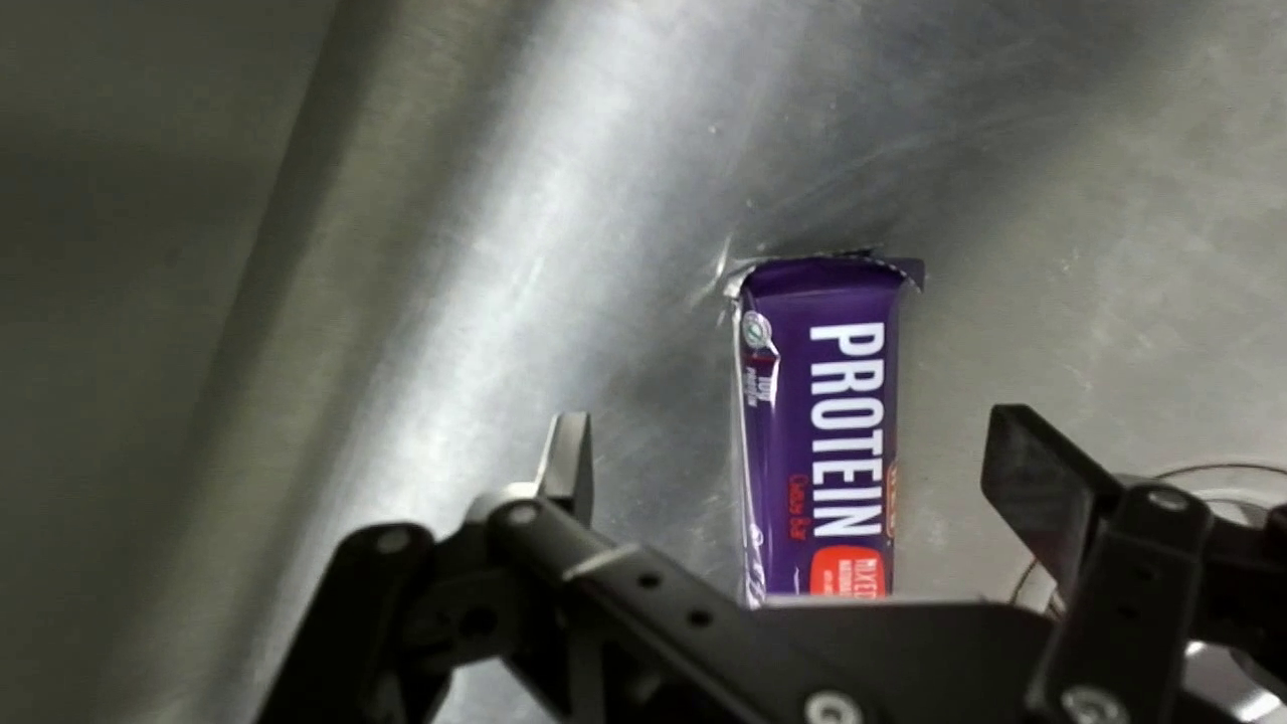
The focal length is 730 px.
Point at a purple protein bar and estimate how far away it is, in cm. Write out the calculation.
Location: (819, 300)
Endpoints: (741, 429), (895, 429)
Apparent size = 895 - 741 = 154 px
True size ≈ 3.8 cm
Distance = focal length × true size / apparent size = 730 × 3.8 / 154 = 18.0 cm
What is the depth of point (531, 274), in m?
0.184
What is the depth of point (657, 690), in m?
0.084
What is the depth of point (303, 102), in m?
0.148
